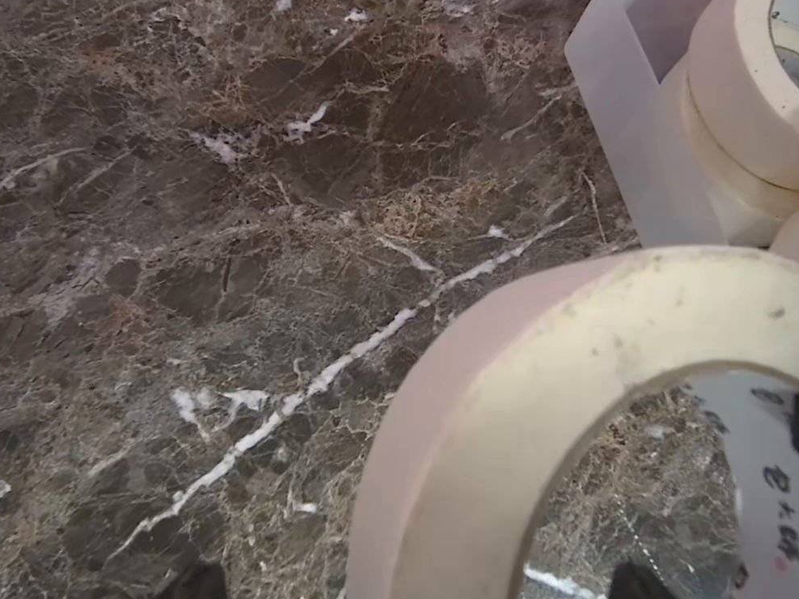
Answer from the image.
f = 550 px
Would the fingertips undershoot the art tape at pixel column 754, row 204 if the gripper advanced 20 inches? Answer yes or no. No.
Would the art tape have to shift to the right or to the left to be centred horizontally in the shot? Left.
